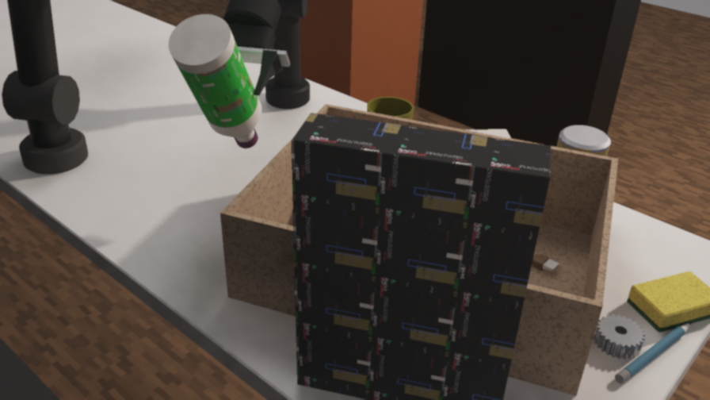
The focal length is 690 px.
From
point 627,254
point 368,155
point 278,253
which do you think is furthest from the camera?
point 627,254

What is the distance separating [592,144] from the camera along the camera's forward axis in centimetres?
90.3

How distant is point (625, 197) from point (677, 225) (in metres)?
0.23

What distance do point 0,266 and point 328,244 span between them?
6.708 ft

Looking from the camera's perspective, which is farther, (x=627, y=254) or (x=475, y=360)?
(x=627, y=254)

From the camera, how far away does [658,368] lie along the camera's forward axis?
0.74 metres

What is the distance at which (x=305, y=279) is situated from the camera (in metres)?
0.63

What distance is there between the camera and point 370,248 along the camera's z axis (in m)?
0.59

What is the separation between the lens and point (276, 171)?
0.86 meters

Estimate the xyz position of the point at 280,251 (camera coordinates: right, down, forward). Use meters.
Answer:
(-0.081, 0.056, 0.750)

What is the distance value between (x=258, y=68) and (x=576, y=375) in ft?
3.04

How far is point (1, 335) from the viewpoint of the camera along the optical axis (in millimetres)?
2022

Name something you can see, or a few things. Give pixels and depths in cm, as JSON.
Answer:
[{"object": "box", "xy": [411, 257], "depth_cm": 58.6}, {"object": "sponge", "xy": [671, 301], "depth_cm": 79.3}, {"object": "gear", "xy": [619, 336], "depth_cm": 75.2}, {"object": "bottle", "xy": [217, 76], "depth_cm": 75.0}]

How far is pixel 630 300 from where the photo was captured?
824 millimetres

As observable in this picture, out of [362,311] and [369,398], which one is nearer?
[362,311]

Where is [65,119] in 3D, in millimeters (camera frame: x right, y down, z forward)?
(-423, -117, 1013)

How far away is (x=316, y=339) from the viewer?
0.67 m

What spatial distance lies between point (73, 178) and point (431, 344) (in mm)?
647
